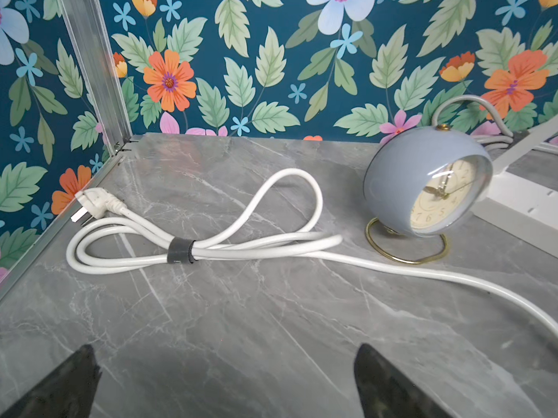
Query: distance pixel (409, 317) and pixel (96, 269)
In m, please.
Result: 0.268 m
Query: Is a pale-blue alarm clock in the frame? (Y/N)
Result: Y
